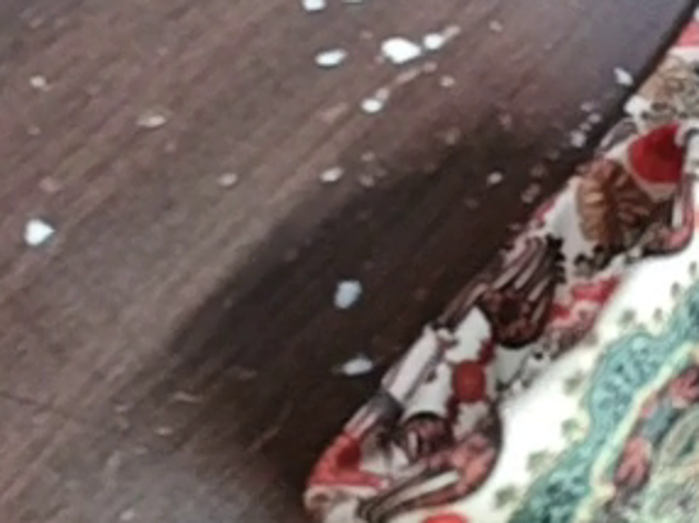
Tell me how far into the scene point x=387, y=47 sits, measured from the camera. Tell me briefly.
Roughly 12.4 centimetres.

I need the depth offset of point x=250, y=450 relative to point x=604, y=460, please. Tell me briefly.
4.0 centimetres behind.

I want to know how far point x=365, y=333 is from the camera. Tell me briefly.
Depth: 11.1 centimetres.

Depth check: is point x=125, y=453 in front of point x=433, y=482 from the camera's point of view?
No

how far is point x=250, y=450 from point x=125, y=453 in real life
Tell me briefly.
It's about 1.6 centimetres.

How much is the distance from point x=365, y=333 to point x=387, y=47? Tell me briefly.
4.5 centimetres or so.

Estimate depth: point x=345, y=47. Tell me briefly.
I'd say 12.1 centimetres.

